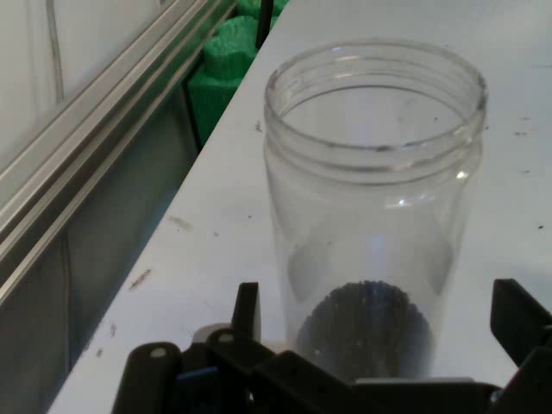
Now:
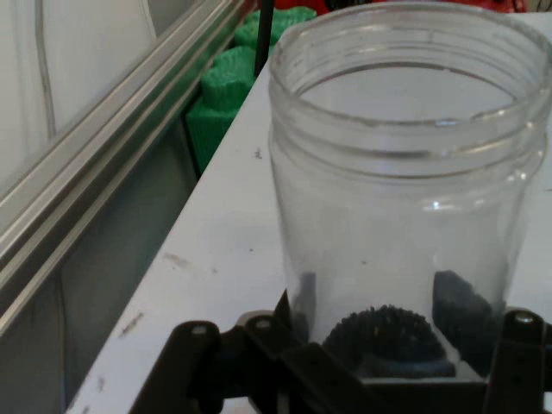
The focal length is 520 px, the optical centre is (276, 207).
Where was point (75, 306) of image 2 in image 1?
[79, 262]
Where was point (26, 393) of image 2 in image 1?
[32, 341]
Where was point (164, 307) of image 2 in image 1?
[169, 265]
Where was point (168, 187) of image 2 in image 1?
[168, 152]
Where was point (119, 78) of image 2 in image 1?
[124, 43]
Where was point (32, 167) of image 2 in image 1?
[42, 130]
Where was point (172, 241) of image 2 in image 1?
[176, 205]
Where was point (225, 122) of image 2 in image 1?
[226, 91]
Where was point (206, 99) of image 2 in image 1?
[208, 68]
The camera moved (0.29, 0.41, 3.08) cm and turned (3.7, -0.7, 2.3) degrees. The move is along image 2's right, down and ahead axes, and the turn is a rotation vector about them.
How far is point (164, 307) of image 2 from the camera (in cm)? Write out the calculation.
Match in image 1: (169, 265)
Lens distortion: small
With the camera's turn undone = (169, 265) rotated by (-3.7, 0.7, -2.3) degrees = (178, 303)
Disparity in x = 178 - 164 = 14 px
Pixels from centre = 178 - 276 = -98 px
Depth = (focal length × move right - pixels from centre × move ahead) / disparity = (520 × 0.29 - (-98) × 3.08) / 14 = (150.8 - (-301.84)) / 14 = 452.64 / 14 = 32.3 cm
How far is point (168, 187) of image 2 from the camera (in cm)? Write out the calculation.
Match in image 1: (168, 152)
Lens distortion: small
With the camera's turn undone = (168, 152) rotated by (-3.7, 0.7, -2.3) degrees = (174, 190)
Disparity in x = 174 - 168 = 6 px, too small to triangulate
Depth ≈ 80.4 cm
